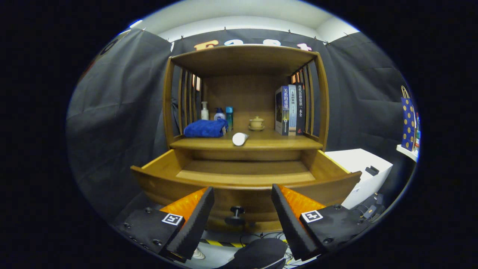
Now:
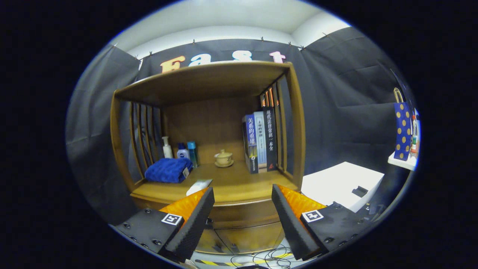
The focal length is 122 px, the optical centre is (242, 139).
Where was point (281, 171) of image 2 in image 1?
[307, 135]
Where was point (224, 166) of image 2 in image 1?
[257, 129]
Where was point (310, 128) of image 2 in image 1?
[330, 113]
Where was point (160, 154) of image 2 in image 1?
[199, 116]
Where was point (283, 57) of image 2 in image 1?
[309, 49]
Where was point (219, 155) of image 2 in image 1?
[254, 119]
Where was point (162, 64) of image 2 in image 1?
[195, 46]
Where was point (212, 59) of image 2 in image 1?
[245, 42]
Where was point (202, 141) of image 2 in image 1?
[237, 108]
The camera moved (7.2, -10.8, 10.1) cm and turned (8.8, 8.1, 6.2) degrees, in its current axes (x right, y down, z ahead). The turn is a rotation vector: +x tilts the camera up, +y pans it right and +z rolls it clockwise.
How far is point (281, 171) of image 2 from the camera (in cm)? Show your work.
In image 1: (307, 135)
Lens distortion: too large to triangulate
Depth ≈ 43.1 cm
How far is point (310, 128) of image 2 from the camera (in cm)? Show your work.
In image 1: (330, 113)
Lens distortion: too large to triangulate
Depth ≈ 110.9 cm
